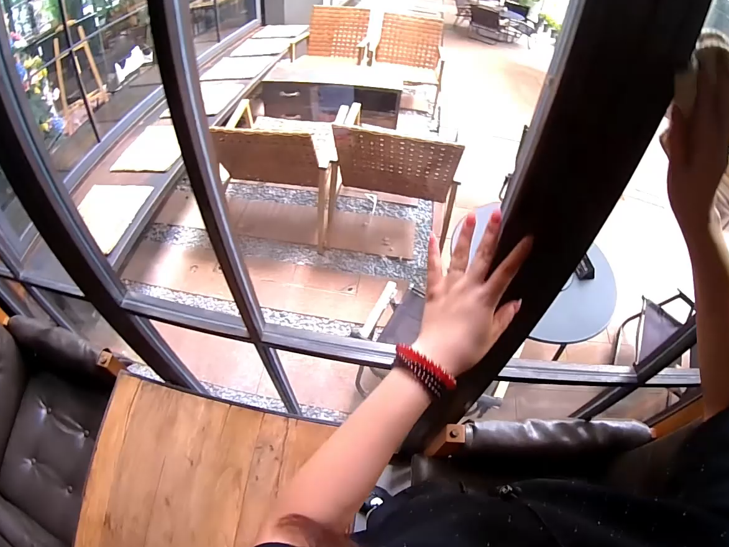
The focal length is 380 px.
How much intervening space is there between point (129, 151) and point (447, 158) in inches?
67.46

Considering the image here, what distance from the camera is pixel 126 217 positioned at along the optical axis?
58.47 inches

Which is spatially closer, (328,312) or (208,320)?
(208,320)

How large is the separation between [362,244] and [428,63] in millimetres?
2214

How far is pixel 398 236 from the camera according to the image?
2.184 m

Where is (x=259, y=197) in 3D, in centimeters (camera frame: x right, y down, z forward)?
(-66.9, -48.0, 232.8)

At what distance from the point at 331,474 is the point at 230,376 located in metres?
1.441

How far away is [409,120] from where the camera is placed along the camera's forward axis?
3.024 metres

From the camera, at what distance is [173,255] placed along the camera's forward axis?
6.481ft

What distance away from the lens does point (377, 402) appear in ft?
1.059

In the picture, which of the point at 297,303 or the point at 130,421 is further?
the point at 297,303

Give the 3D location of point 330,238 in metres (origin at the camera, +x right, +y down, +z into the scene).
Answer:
(-0.195, -0.196, 2.156)

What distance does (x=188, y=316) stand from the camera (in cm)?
68.0

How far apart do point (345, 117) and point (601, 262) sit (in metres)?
1.498

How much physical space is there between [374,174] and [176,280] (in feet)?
3.861

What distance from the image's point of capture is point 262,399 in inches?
60.42

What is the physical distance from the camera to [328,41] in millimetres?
3104

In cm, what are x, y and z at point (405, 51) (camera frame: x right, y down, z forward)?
(35.0, -211.5, 320.0)

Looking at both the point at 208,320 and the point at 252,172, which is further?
the point at 252,172

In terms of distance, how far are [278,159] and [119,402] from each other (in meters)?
1.289

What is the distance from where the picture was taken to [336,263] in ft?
6.727
